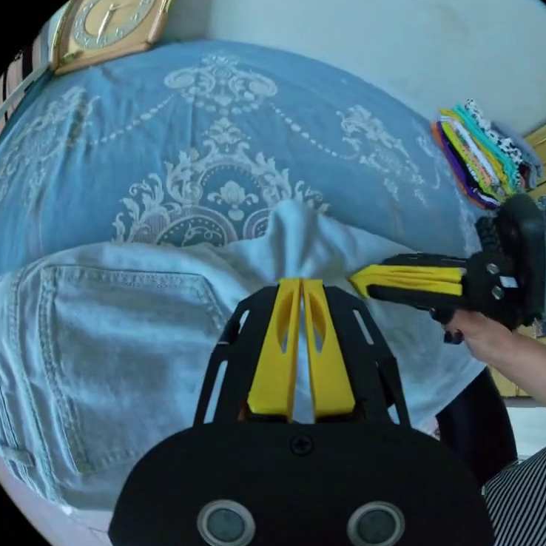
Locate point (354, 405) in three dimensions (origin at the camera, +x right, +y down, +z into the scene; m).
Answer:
(0.026, 0.044, 0.056)

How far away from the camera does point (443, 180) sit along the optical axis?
559 millimetres

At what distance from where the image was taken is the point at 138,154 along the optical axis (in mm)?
267

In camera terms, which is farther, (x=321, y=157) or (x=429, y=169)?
(x=429, y=169)

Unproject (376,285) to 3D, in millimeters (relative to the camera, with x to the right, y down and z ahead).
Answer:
(126, 14, 233)

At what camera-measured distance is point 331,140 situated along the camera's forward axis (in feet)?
1.309

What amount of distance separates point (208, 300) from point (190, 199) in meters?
0.149

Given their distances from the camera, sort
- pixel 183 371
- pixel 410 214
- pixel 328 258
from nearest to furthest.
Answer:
1. pixel 183 371
2. pixel 328 258
3. pixel 410 214

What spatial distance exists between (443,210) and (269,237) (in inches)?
23.41

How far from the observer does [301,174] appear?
34.3cm

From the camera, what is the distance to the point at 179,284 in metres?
0.206

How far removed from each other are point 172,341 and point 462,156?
3.706ft

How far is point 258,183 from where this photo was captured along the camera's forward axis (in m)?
0.312

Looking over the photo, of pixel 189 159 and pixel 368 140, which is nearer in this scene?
pixel 189 159

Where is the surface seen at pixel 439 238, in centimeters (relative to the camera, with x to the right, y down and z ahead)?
(43.9, -10.2, 43.5)

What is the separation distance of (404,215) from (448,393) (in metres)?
0.396

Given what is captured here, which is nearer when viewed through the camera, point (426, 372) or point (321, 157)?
point (426, 372)

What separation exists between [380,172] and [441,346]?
1.349 feet

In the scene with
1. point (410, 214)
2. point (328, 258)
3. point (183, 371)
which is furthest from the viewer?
point (410, 214)

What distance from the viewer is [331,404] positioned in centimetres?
5.8

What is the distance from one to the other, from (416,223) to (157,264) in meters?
0.521

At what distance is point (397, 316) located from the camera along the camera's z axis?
0.289 metres

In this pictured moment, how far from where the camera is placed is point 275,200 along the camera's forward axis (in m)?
0.312
